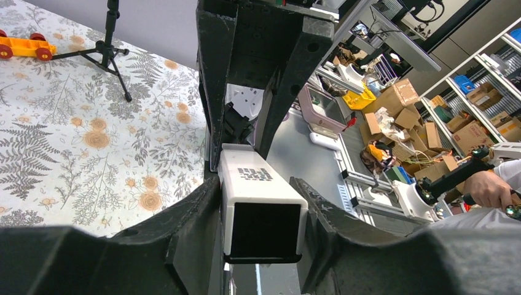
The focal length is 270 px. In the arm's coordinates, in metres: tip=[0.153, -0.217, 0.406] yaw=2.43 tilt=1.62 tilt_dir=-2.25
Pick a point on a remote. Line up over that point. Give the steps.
Remote: at (255, 184)
Where the gripper would land: (257, 183)
Offset right in the picture ≈ -0.016 m
Offset up in the picture ≈ -0.024 m
Picture right, in the arm's axes = (cos(yaw), sin(yaw)) = (cos(2.43), sin(2.43)) = (-0.757, 0.653)
Picture up, in the arm's axes = (-sin(yaw), cos(yaw)) = (-0.653, -0.757)
Move = offset right × picture right + offset up × picture up = -0.016 × (-0.757, 0.653) + (-0.024) × (-0.653, -0.757) = (0.028, 0.008) m
Target = tip + move = (0.153, -0.217) + (0.028, 0.008) = (0.181, -0.209) m
Distance to move = √(0.028² + 0.008²) = 0.029 m
Lined up already (within 0.02 m)? 0.029 ≥ 0.02, so no
